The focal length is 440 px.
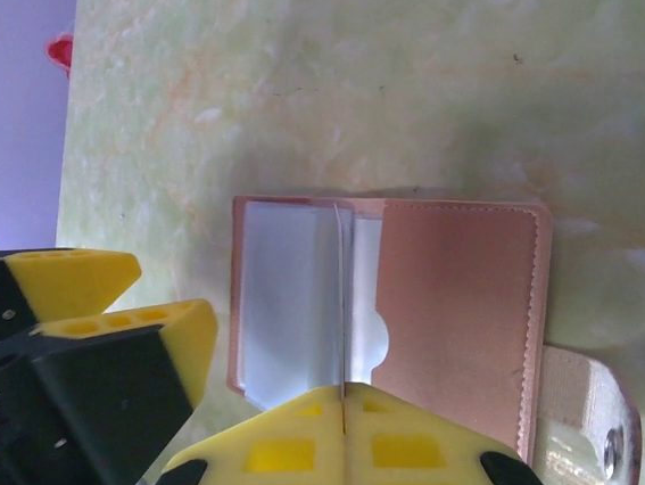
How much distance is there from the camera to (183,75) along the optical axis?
0.289 metres

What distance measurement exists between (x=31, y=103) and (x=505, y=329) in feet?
1.922

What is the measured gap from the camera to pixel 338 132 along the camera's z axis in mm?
190

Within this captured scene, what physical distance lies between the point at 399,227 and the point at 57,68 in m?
0.540

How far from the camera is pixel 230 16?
0.249 meters

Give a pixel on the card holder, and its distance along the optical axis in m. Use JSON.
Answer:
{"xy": [456, 312], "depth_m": 0.150}

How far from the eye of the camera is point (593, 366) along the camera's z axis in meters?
0.121

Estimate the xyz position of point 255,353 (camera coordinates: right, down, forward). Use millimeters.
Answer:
(-33, 54, 219)

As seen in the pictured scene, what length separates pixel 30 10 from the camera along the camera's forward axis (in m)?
0.495

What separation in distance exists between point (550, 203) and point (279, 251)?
0.115m

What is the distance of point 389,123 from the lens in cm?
17.1

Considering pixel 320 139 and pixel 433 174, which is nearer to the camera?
pixel 433 174

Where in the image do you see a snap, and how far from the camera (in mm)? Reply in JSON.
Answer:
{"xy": [587, 414], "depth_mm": 122}

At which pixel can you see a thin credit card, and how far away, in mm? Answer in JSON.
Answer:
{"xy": [340, 289], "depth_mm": 180}

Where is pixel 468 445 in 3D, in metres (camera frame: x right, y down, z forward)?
(0.022, 0.030, 0.065)

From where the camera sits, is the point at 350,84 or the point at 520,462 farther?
the point at 350,84

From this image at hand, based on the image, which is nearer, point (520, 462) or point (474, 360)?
point (520, 462)

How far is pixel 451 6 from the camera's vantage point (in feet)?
0.495

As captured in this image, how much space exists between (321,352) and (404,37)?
0.129 m

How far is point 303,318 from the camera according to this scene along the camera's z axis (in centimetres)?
19.3
